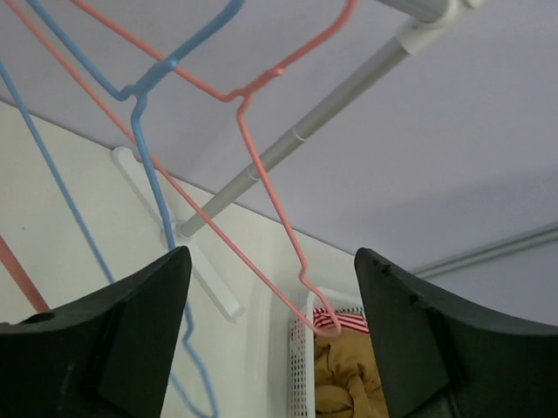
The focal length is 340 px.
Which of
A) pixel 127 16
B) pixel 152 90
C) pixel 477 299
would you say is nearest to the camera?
pixel 127 16

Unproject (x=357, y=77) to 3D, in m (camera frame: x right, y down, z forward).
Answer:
(0.070, -0.121, 0.304)

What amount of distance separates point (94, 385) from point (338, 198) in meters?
0.660

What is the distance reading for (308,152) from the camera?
59.6 centimetres

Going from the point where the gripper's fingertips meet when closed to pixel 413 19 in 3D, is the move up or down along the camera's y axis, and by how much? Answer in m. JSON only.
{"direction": "up", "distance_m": 0.166}

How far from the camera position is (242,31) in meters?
0.417

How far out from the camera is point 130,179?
0.595m

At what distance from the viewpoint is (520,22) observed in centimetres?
38.8

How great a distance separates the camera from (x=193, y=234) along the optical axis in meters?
0.611

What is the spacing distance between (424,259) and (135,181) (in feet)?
2.490

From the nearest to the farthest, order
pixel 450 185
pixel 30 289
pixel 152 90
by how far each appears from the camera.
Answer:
pixel 30 289, pixel 152 90, pixel 450 185

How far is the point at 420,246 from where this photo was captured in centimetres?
86.6

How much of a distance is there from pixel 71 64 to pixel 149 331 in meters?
0.506

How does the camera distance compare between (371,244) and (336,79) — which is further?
(371,244)

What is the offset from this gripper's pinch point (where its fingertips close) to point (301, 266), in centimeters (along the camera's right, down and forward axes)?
(5.0, 10.7, 63.5)

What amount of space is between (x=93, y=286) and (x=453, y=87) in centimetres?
59.0

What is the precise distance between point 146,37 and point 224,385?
533mm

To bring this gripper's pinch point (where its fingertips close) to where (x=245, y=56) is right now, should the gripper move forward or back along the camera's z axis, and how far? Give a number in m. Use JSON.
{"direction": "forward", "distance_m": 0.295}

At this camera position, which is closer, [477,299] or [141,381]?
[141,381]

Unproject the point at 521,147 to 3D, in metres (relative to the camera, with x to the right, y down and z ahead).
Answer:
(0.399, -0.107, 0.556)

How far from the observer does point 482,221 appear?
0.753 m

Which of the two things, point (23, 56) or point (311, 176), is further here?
point (311, 176)

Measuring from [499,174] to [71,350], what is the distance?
0.712 metres

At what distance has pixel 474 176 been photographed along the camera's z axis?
624 mm

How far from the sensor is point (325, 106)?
1.096 feet

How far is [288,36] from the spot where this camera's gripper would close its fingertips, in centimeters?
35.7

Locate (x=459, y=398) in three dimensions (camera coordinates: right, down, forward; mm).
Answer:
(37, 39, 70)
